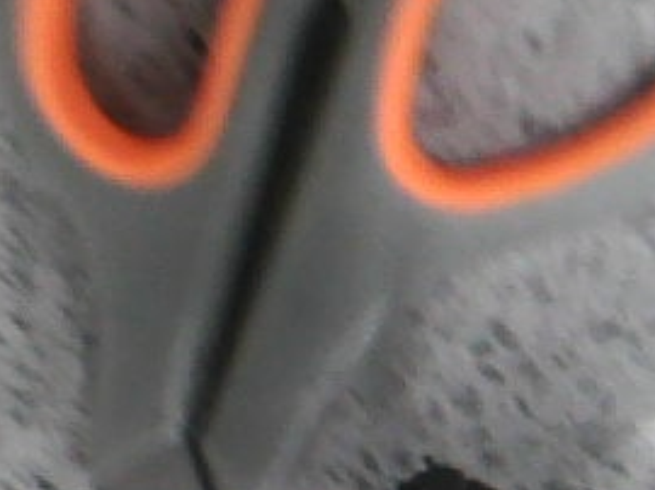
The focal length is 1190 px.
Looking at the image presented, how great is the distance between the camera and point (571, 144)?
0.125 m

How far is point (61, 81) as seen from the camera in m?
0.129

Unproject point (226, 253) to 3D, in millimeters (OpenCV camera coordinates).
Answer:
(-11, 1, 131)

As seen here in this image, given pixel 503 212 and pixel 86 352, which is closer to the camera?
pixel 503 212

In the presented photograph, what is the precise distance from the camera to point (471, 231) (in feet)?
0.422

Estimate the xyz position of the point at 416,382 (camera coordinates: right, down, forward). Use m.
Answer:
(0.010, 0.016, 0.143)

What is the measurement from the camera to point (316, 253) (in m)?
0.130

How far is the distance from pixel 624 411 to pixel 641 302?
0.013 metres

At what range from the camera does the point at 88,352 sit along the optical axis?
0.147m

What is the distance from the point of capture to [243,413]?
0.137 metres

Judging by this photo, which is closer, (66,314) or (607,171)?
(607,171)

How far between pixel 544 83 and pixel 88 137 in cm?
4.9

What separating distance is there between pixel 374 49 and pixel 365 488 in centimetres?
5.5

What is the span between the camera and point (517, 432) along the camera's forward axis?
14.2 centimetres

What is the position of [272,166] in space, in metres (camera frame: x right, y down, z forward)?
(-0.006, -0.008, 0.129)

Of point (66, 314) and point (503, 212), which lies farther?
point (66, 314)

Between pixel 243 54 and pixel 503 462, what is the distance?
0.057 m

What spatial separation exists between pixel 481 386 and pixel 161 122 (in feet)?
0.158

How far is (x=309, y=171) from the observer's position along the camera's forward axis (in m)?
0.128

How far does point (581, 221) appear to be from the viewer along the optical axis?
131 millimetres

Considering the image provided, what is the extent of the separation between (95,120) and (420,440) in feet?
0.176
